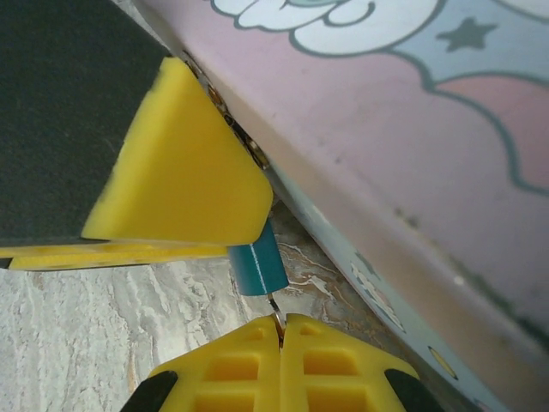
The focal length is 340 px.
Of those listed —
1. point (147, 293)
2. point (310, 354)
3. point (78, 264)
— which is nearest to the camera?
point (310, 354)

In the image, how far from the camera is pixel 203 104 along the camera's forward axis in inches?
2.50

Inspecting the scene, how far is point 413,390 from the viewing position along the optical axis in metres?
0.057

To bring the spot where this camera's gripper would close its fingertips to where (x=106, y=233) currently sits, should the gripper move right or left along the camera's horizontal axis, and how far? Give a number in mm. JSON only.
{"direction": "left", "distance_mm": 27}

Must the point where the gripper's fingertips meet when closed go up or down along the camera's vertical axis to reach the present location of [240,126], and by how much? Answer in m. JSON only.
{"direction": "up", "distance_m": 0.053}

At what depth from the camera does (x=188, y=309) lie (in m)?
0.142

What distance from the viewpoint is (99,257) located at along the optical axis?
0.281 ft

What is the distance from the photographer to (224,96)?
0.231 feet

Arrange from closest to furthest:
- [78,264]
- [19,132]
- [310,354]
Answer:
[19,132] < [310,354] < [78,264]

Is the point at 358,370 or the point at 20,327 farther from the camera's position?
the point at 20,327

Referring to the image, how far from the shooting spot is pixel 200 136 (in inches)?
2.50

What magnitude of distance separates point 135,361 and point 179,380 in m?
0.094

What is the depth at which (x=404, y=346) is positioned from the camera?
4.09 inches

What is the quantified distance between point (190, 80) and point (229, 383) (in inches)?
2.18

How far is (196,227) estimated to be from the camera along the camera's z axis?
0.212 feet

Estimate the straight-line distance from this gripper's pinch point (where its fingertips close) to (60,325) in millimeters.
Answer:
129

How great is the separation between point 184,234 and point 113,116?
0.077 ft

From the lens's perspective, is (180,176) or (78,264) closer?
(180,176)

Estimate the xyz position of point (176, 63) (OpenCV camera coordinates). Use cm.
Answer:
(-1.8, -2.6, 6.0)

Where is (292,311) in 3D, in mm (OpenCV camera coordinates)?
(6, 39, 126)

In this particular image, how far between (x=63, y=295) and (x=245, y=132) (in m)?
0.155

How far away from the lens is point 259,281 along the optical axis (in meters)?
0.083

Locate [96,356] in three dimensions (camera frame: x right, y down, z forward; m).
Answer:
(-0.080, 0.067, 0.147)

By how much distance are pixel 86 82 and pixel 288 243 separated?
0.099m

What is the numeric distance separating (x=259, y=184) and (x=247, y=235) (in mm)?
12

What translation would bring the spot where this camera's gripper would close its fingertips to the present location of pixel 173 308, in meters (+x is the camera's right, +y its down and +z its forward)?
(-0.045, 0.009, 0.051)
